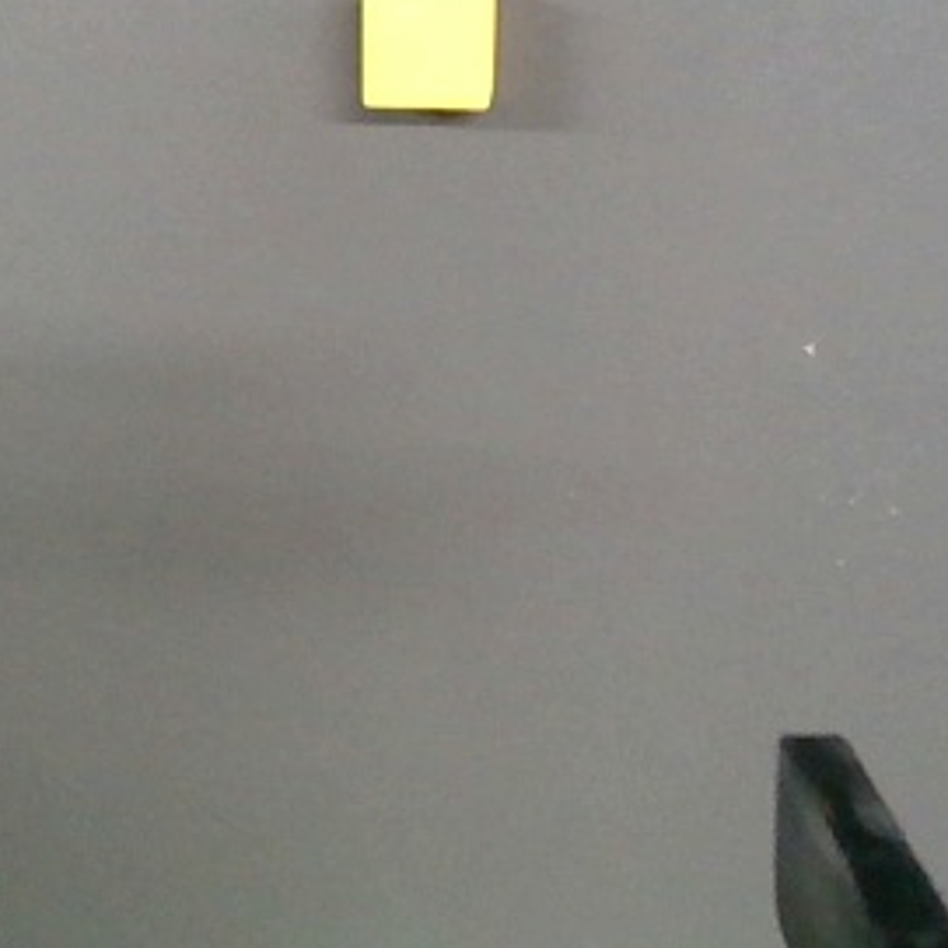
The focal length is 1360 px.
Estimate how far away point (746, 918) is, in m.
0.660
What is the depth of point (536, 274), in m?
0.594
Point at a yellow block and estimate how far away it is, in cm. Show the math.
Position in the image: (428, 22)
Edges: (365, 43), (494, 43)
Size in the image = 494 - 365 = 129 px
Actual size ≈ 5.0 cm
Distance from the camera = focal length * actual size / size in the image = 1360 * 5.0 / 129 = 52.7 cm
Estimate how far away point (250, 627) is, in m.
0.642
